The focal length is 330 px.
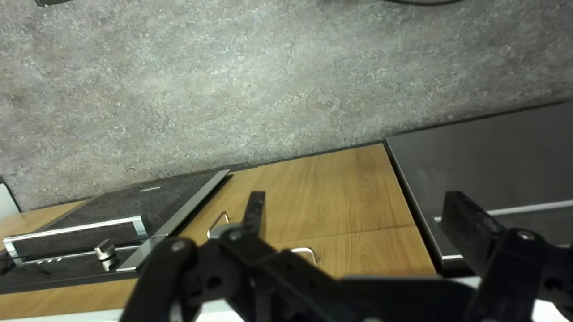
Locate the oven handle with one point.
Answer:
(76, 226)

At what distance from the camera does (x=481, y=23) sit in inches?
42.36

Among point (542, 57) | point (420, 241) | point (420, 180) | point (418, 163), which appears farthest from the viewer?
point (542, 57)

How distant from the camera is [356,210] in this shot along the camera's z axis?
2.337 feet

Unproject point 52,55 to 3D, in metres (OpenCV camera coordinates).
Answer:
(-0.946, -0.427, 1.324)

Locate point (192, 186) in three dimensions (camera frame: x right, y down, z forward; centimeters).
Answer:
(-32.3, 8.6, 111.4)

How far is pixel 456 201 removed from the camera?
0.480ft

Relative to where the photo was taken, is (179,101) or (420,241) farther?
(179,101)

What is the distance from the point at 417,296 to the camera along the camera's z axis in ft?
0.292

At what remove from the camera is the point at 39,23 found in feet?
4.233

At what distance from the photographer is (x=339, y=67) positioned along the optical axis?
119.3 cm

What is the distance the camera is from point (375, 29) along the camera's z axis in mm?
1135

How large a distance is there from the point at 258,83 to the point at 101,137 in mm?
727

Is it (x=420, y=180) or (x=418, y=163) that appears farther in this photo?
(x=418, y=163)

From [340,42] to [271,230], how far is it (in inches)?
29.93

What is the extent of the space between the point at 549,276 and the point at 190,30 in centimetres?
131.8

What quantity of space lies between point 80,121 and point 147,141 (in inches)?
11.92

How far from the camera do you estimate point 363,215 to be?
68.1 cm
